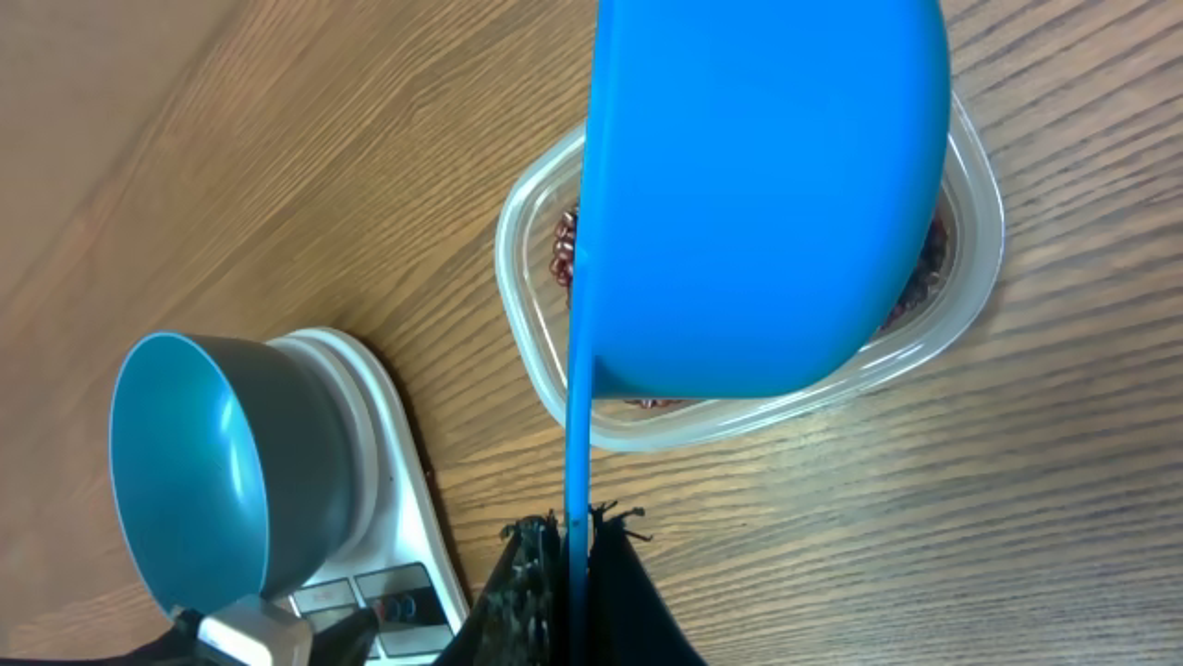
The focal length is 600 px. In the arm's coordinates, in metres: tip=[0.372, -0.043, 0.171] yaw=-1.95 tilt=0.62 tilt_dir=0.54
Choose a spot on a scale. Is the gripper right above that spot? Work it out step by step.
Scale: pixel (389, 572)
Going straight down, the gripper lands at: (762, 419)
Offset right in the image ~ -0.231 m
Offset up in the image ~ -0.128 m
Image right, in the arm's axes = (cos(yaw), sin(yaw)) = (cos(-1.95), sin(-1.95)) = (-0.370, -0.929)
Image up, in the arm's axes = (-sin(yaw), cos(yaw)) = (0.929, -0.370)
Move = offset right * image right + offset up * image up = -0.231 * (-0.370, -0.929) + (-0.128) * (0.929, -0.370) = (-0.033, 0.262) m
Target = tip + move = (0.372, -0.043) + (-0.033, 0.262) = (0.339, 0.219) m
Distance to move = sqrt((-0.033)**2 + 0.262**2) = 0.264 m
Lined up (within 0.02 m)? 0.264 >= 0.02, so no
